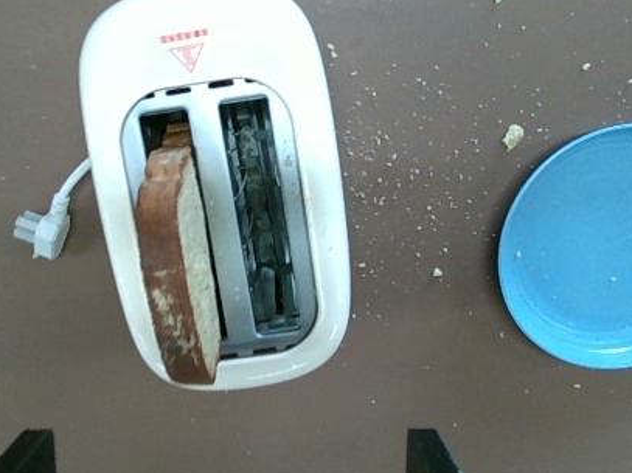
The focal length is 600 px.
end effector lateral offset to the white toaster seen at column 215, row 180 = Left 1.9 centimeters
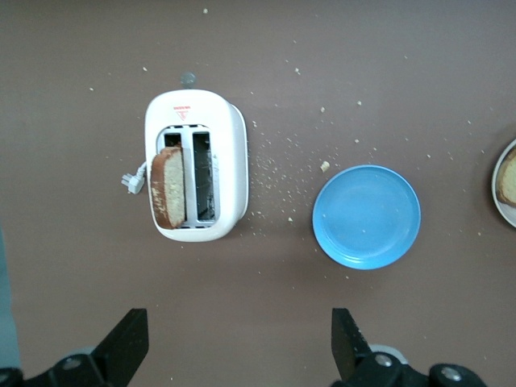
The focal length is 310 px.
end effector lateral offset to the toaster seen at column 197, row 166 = Left 8.4 centimeters
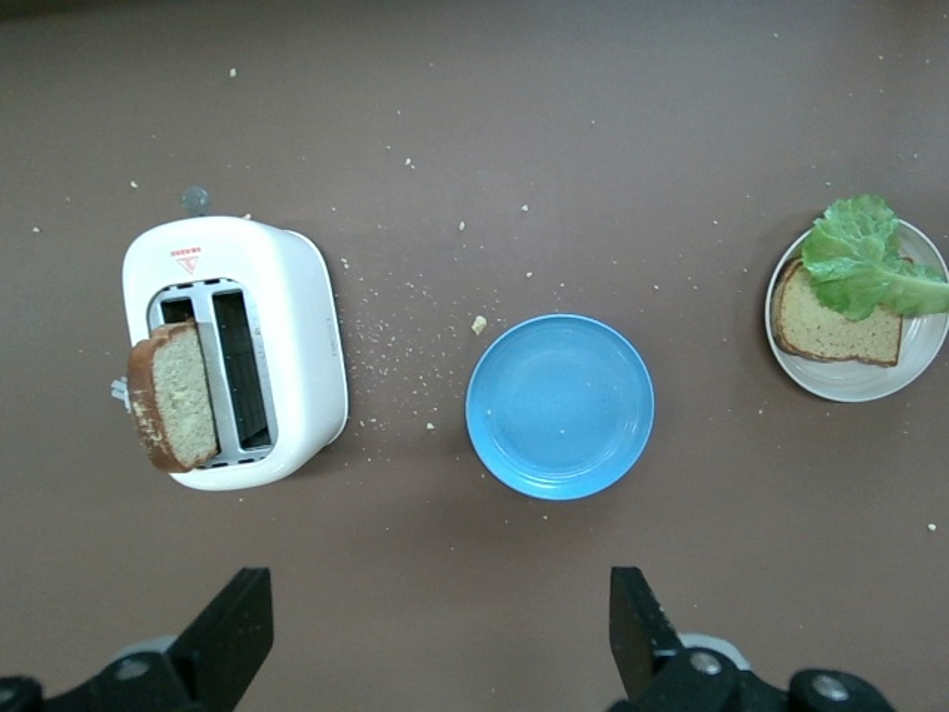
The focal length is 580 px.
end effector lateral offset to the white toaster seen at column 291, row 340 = Left 14.1 centimeters
